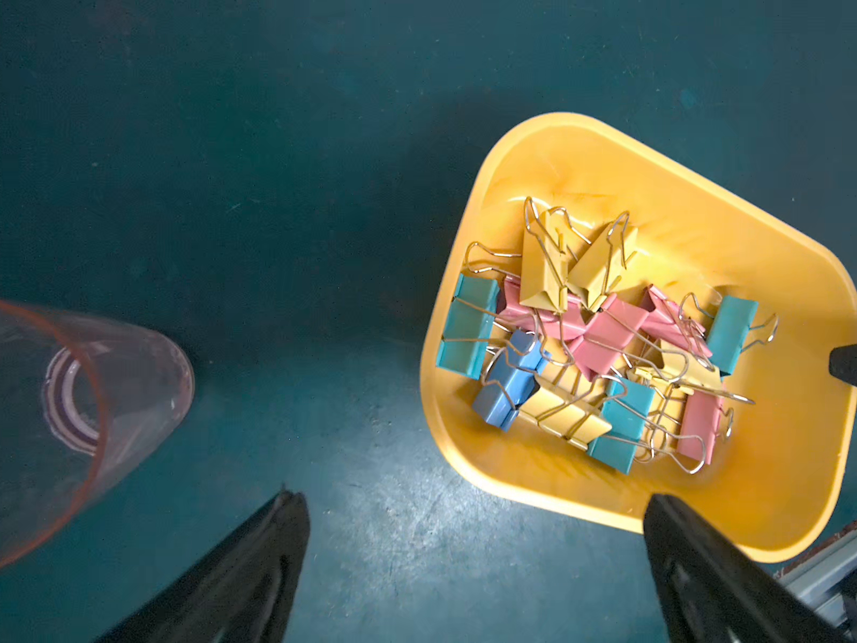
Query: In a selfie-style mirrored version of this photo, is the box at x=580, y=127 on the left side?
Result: yes
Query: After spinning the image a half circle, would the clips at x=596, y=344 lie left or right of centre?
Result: left
